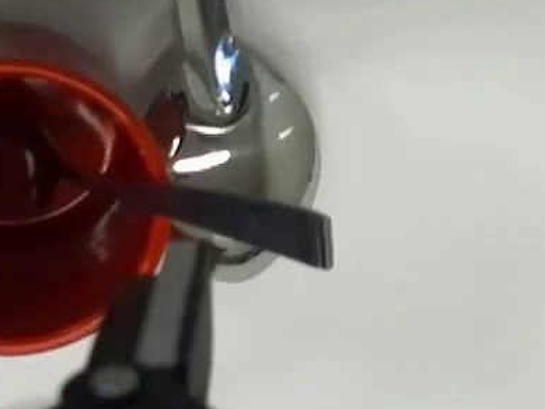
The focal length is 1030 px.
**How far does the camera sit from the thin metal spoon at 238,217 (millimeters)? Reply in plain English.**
It's 261 mm away.

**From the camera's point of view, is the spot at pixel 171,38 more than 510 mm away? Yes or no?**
no

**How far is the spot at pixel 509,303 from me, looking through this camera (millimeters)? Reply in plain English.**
It's 453 mm away.

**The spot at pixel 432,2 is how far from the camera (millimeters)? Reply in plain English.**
393 mm from the camera.

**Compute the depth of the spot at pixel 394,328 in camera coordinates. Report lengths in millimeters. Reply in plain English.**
443 mm or so.

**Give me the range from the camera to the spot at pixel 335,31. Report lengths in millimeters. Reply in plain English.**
Somewhere near 388 mm.

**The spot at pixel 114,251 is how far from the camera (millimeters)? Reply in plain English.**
That's 342 mm.

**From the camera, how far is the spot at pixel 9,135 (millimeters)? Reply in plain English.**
Close to 362 mm.

